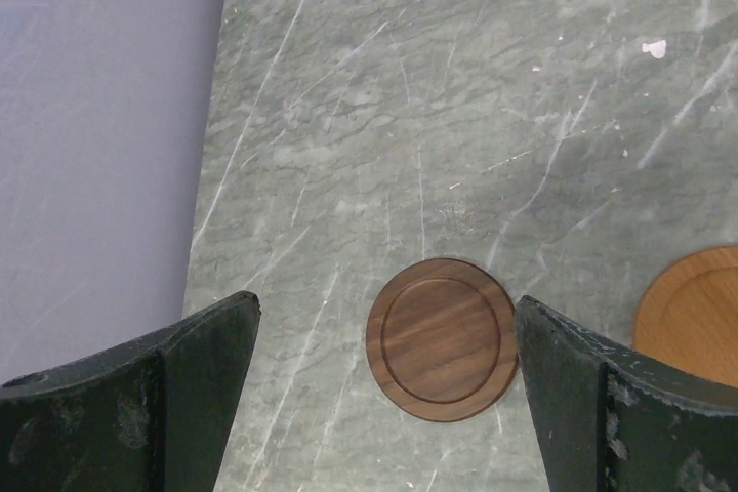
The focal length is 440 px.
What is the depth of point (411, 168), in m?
0.283
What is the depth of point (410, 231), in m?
0.275
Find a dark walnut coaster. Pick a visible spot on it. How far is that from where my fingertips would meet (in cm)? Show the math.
Where the fingertips would meet: at (383, 300), depth ≈ 14.9 cm
Dark walnut coaster: at (440, 325), depth ≈ 24.9 cm
Forward = object depth - fingertip depth = 24.9 - 14.9 = 10.0 cm
Right of the fingertips ≈ 2.8 cm
Down from the fingertips ≈ 2.6 cm
Distance = √(forward² + right² + down²) = √(10.0² + 2.8² + 2.6²) = 10.7 cm
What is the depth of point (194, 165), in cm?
36.2
